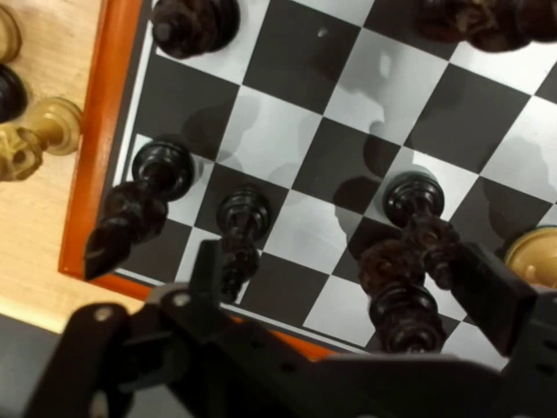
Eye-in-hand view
depth at pixel x=546, y=172 (cm): 20.1
the chessboard at x=306, y=234 depth (from camera) (cm): 22.4
measured depth of pixel x=118, y=56 (cm): 19.4
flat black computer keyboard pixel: not visible
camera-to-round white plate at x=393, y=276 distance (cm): not in the image
